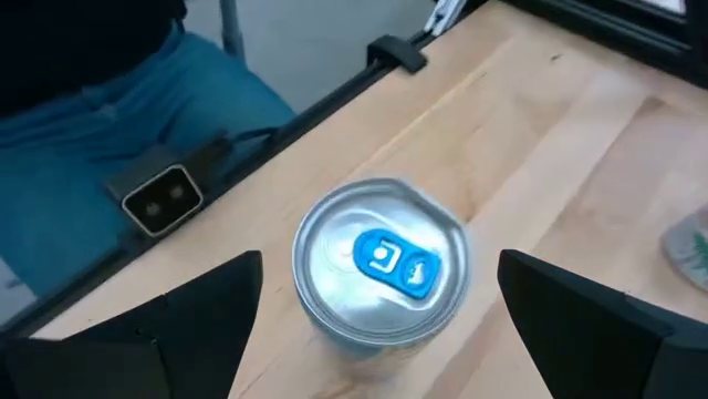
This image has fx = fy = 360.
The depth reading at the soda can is 105 mm.
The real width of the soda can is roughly 51 mm.
